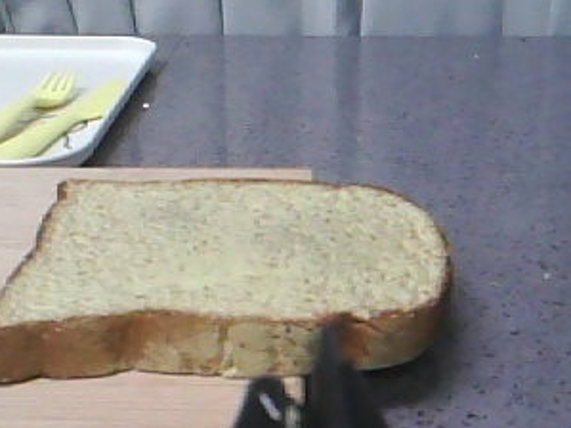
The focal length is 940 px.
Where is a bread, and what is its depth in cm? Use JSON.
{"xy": [205, 276], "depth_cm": 29.9}
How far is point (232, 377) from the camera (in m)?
0.28
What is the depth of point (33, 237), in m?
0.37
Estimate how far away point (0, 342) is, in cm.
26.8
